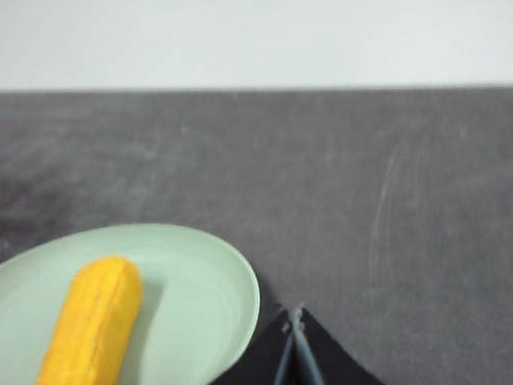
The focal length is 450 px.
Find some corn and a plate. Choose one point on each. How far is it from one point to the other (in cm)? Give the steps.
Corn: pixel (90, 336), depth: about 24.2 cm
Plate: pixel (205, 294), depth: about 31.6 cm
Gap across the image: about 4.8 cm
Depth gap = 31.6 - 24.2 = 7.4 cm
Total distance = sqrt(gap across the image^2 + depth gap^2) = sqrt(4.8^2 + 7.4^2) = 8.8 cm
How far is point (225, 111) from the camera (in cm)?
65.4
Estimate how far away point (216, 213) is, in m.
0.42
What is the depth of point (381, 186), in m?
0.45
